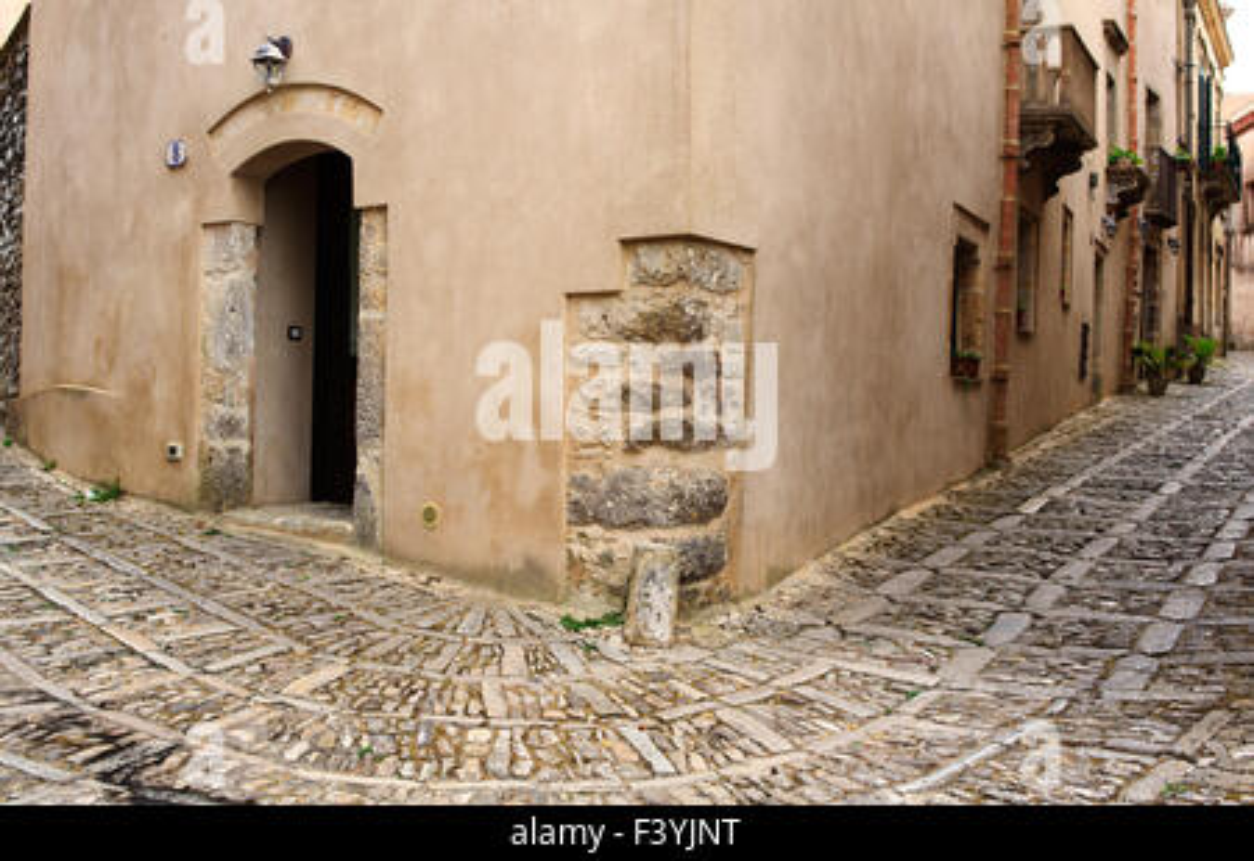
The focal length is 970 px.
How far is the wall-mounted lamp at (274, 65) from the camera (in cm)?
555.9
